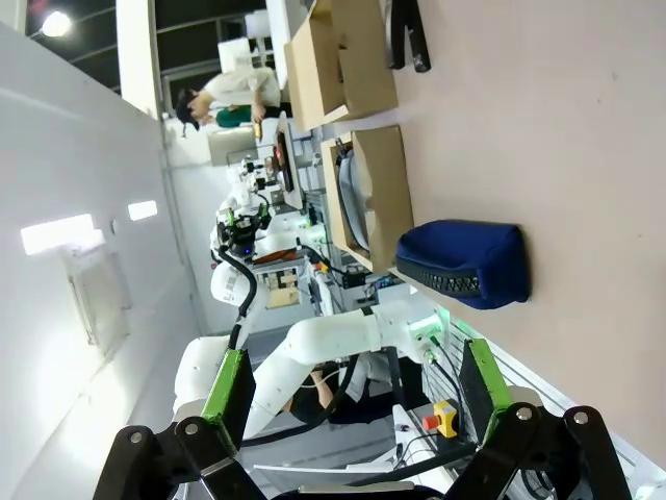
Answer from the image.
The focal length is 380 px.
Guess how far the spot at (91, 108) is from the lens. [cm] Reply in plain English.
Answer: 305 centimetres, roughly.
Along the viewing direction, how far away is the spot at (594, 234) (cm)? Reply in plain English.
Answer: Depth: 26 centimetres.
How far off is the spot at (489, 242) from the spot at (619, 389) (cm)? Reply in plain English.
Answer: Roughly 20 centimetres.
